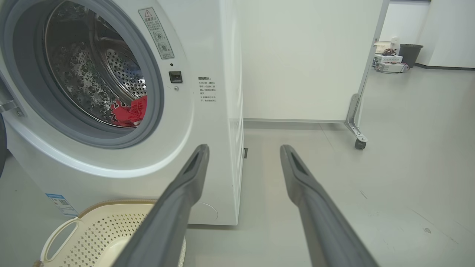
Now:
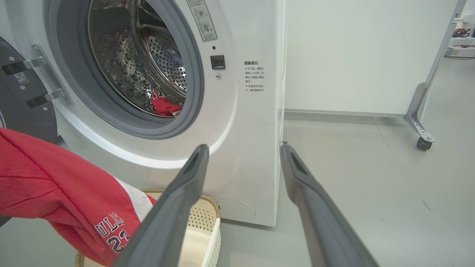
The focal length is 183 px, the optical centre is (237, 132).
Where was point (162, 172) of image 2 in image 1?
[124, 182]
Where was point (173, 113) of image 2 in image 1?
[135, 123]
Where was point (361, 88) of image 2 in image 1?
[308, 98]
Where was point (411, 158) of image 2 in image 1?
[351, 157]
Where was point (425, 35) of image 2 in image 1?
[354, 54]
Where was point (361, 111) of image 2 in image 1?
[309, 118]
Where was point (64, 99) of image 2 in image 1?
[15, 112]
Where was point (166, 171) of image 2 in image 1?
[127, 180]
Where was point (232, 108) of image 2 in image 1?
[190, 116]
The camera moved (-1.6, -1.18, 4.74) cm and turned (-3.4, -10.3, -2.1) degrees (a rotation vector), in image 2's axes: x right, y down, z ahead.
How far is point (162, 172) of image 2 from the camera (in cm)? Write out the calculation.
In image 1: (124, 182)
Lens distortion: small
Without the rotation = (124, 182) rotated by (3.4, 10.3, 2.1) degrees = (165, 164)
Shift in y = 164 - 172 = -8 px, too small to triangulate
Depth by eye ~ 45.2 cm
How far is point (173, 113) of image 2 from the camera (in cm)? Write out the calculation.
In image 1: (135, 123)
Lens distortion: small
Without the rotation = (135, 123) rotated by (3.4, 10.3, 2.1) degrees = (175, 110)
Shift in y = 110 - 113 = -3 px, too small to triangulate
Depth by eye ~ 44.8 cm
